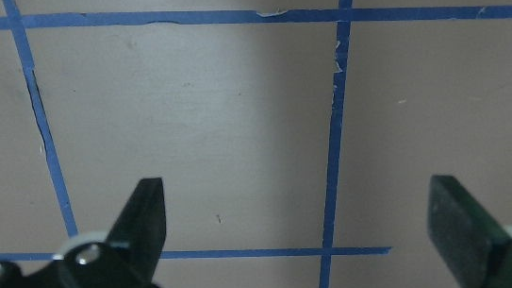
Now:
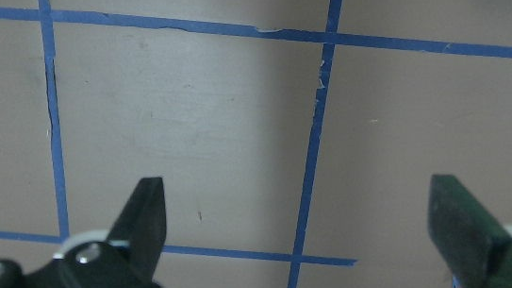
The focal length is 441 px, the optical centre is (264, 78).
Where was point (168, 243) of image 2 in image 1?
[189, 248]
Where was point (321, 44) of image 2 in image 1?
[334, 23]
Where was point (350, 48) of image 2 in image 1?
[368, 24]
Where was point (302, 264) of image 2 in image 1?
[333, 257]
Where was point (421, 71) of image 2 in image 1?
[452, 42]
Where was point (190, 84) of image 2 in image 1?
[190, 82]
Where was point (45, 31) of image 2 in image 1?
[18, 40]
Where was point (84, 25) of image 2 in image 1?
[61, 29]
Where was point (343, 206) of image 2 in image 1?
[373, 194]
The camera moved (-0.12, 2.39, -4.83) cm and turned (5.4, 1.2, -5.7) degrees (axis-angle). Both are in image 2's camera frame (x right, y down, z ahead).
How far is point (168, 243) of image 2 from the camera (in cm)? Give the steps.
Same point in image 1: (189, 248)
Lens distortion: small
With the camera's turn undone = (189, 248) rotated by (-5.4, -1.2, 5.7) degrees = (157, 289)
Disparity in y = 289 - 243 = 46 px
Pixels from centre = 289 - 78 = 211 px
Depth = (focal length · move down - pixels from centre · move ahead) / disparity = (441 · 2.39 - 211 · (-4.83)) / 46 = (1053.99 - (-1019.13)) / 46 = 2073.12 / 46 = 45.1 cm
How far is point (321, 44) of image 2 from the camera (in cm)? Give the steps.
Same point in image 1: (334, 23)
Lens distortion: small
With the camera's turn undone = (334, 23) rotated by (-5.4, -1.2, 5.7) degrees = (327, 72)
Disparity in y = 72 - 44 = 28 px
Pixels from centre = 72 - 78 = -6 px
Depth = (focal length · move down - pixels from centre · move ahead) / disparity = (441 · 2.39 - (-6) · (-4.83)) / 28 = (1053.99 - 28.98) / 28 = 1025.01 / 28 = 36.6 cm
